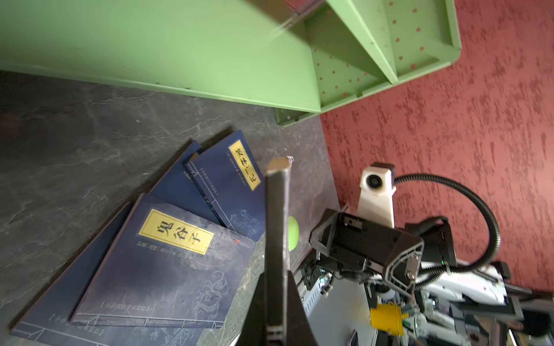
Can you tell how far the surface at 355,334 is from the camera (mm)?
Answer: 679 mm.
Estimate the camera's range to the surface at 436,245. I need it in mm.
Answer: 286 mm.
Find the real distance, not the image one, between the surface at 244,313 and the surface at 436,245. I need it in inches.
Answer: 13.1 in.
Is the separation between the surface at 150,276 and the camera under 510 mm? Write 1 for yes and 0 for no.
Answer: 1
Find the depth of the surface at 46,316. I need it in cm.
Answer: 17.8 cm.
